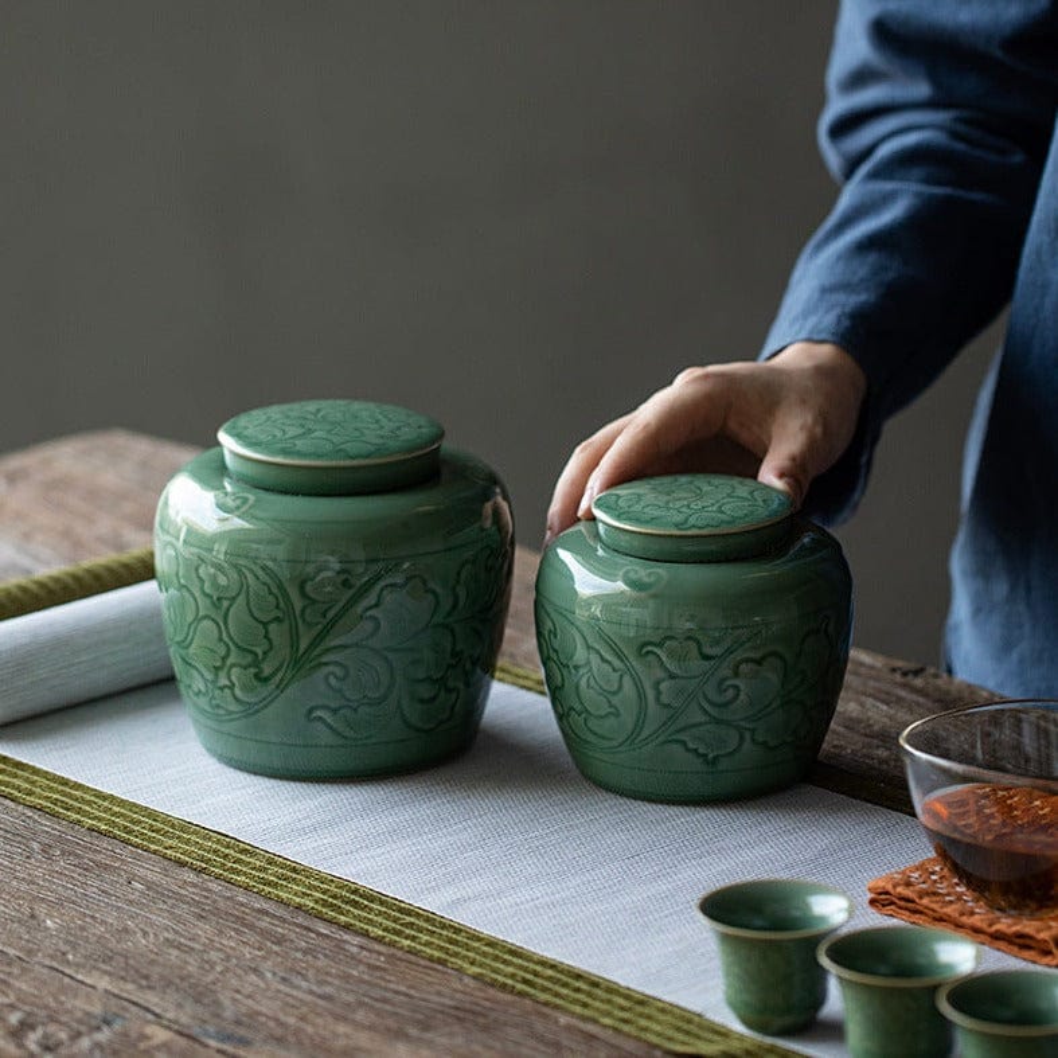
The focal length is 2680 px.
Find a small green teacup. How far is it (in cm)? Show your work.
Position in the image: (773, 948)
Edge pixels: (773, 1034), (775, 878)
Size in pixels = √((775 − 773)² + (1034 − 878)²) = 156 px
Physical size ≈ 5.9 cm
Depth = focal length × physical size / size in pixels = 2680 × 5.9 / 156 = 101.4 cm
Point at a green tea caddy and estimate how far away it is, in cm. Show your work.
Position in the image: (332, 589)
Edge pixels: (330, 401), (335, 777)
Size in pixels = √((335 − 330)² + (777 − 401)²) = 376 px
Physical size ≈ 17.0 cm
Depth = focal length × physical size / size in pixels = 2680 × 17.0 / 376 = 121.2 cm
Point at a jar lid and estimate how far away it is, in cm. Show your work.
Position in the image: (332, 446)
Edge pixels: (222, 446), (440, 446)
Size in pixels = 440 − 222 = 218 px
Physical size ≈ 9.9 cm
Depth = focal length × physical size / size in pixels = 2680 × 9.9 / 218 = 121.7 cm
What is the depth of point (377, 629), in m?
1.198
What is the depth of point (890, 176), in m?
1.500
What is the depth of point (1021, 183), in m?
1.500
